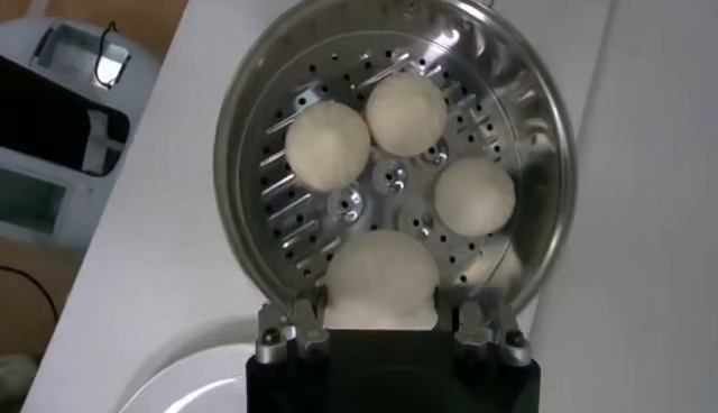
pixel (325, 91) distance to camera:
0.356 meters
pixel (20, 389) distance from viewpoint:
1.074 meters
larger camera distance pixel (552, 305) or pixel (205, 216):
pixel (552, 305)
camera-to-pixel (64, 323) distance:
0.434 meters
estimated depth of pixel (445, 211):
0.352 meters
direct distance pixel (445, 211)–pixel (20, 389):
1.391 meters
